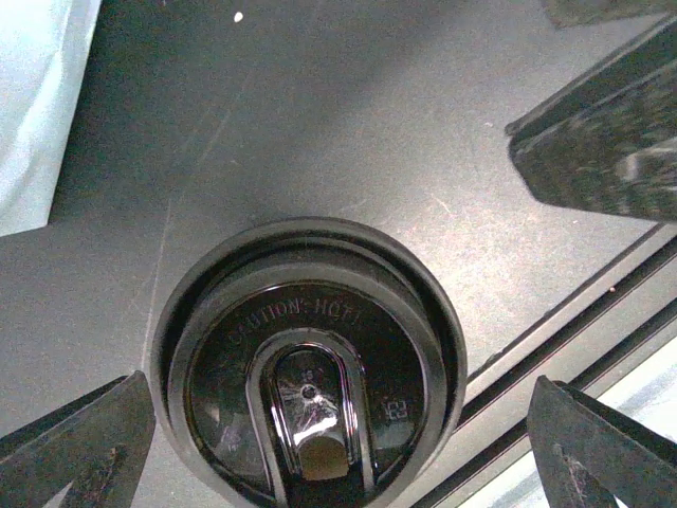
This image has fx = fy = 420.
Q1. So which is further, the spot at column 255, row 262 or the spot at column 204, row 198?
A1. I'd go with the spot at column 204, row 198.

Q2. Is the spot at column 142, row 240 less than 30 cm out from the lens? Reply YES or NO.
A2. YES

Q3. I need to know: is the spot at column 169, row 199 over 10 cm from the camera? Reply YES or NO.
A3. YES

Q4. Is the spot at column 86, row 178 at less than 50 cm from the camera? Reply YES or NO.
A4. YES

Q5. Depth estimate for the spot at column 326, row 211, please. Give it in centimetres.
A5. The spot at column 326, row 211 sits about 21.9 cm away.

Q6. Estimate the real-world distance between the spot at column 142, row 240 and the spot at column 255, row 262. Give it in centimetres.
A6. 14.1 cm or so.

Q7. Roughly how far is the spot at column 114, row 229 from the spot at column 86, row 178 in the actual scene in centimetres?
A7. Looks like 2.9 cm.

